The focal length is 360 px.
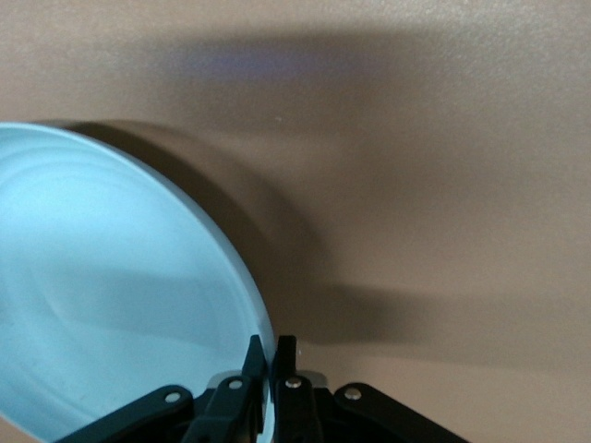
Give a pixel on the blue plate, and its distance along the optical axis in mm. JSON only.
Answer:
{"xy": [111, 295], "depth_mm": 182}

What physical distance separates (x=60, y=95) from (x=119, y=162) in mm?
38

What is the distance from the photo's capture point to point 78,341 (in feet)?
0.659

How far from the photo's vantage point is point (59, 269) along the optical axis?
0.182 metres

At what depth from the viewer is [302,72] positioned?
0.123 meters

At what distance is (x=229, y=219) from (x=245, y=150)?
0.031 metres

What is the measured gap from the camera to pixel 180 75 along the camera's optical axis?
13.1 centimetres

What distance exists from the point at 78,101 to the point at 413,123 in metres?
0.131

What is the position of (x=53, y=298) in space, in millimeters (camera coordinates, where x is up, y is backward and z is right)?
(-41, -192, -133)

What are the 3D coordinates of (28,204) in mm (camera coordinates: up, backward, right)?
(9, -166, -126)

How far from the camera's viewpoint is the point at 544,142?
0.117 m

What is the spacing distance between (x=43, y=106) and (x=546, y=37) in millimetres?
184

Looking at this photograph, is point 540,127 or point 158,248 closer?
point 540,127

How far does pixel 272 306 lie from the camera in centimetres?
16.8

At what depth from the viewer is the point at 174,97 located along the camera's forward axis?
13.5 cm

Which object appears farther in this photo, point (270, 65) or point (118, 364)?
point (118, 364)

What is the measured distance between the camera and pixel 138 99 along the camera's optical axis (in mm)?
138

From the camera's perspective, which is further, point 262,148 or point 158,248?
point 158,248
